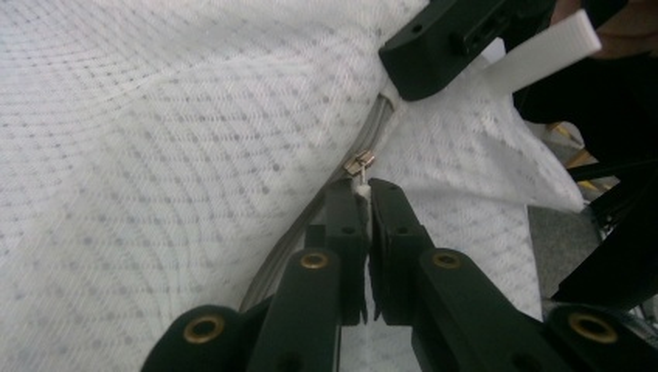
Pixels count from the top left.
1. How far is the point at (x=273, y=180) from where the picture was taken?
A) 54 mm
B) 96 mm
B)
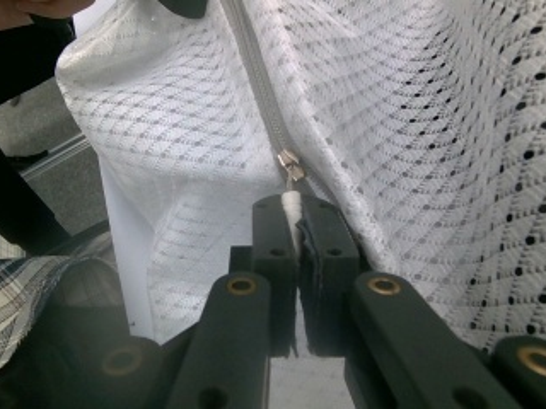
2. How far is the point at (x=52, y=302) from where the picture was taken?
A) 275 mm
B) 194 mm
A)
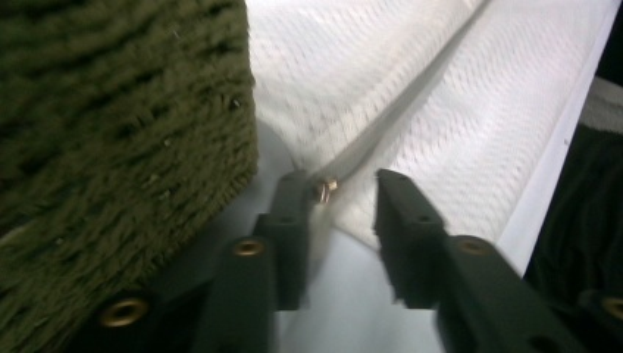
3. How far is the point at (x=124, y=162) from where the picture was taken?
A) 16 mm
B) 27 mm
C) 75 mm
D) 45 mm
C)
